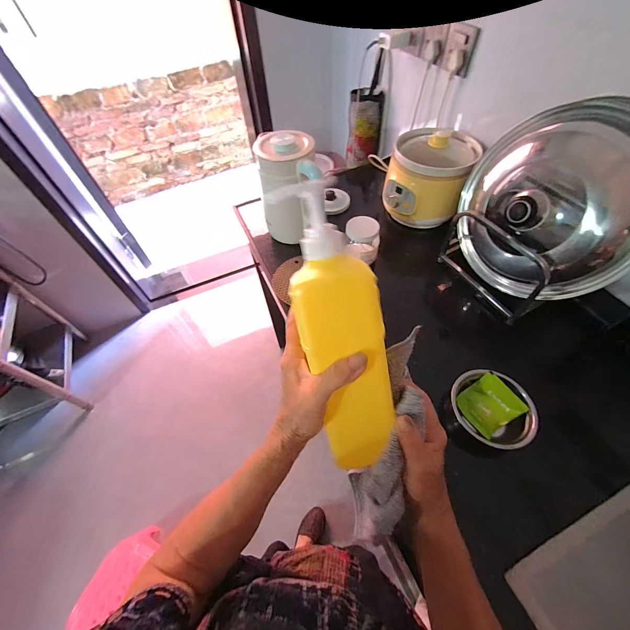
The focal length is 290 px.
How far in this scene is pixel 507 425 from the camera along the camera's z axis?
0.485m

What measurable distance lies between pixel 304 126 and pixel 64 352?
1486 mm

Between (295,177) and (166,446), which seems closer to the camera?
(295,177)

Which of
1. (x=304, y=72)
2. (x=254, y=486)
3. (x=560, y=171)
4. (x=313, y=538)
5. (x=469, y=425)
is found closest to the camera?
(x=254, y=486)

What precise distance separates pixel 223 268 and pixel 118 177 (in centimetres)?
116.7

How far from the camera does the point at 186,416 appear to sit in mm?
1304

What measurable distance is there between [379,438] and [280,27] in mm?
1342

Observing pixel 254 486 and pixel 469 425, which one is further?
pixel 469 425

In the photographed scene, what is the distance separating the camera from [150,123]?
85.96 inches

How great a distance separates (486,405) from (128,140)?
2.789m

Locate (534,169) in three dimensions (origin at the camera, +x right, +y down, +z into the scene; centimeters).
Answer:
(44.6, -29.5, 60.0)

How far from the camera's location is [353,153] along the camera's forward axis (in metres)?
1.055

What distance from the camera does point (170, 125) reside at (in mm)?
2246

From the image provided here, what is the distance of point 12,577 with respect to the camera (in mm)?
1273

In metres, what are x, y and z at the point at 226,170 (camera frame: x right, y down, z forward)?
(-0.777, -1.275, 2.599)

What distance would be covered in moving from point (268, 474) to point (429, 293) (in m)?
0.687

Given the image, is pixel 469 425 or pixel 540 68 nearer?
pixel 469 425

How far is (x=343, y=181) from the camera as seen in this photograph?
120.9 centimetres

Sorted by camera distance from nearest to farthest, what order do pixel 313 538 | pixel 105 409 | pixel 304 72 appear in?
pixel 313 538 < pixel 304 72 < pixel 105 409

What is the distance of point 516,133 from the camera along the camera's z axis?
1.831ft

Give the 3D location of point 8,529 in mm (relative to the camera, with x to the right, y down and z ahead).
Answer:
(-1332, 932, 1280)

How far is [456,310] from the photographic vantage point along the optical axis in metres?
0.792

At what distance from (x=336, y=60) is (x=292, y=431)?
1.428 m
